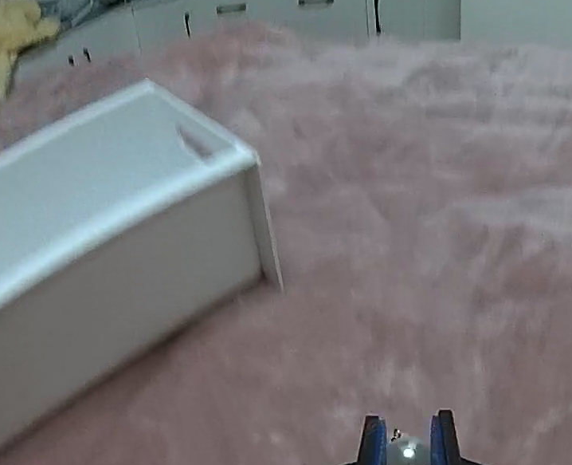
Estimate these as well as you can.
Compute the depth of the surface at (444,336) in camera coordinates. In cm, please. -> 26.2 cm.
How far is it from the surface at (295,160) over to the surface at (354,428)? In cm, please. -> 27.7 cm.
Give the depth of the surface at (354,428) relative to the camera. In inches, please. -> 9.0 in.
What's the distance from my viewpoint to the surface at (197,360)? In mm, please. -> 284 mm.
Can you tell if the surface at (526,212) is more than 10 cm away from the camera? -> Yep.
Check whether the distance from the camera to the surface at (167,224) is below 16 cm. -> Nope.
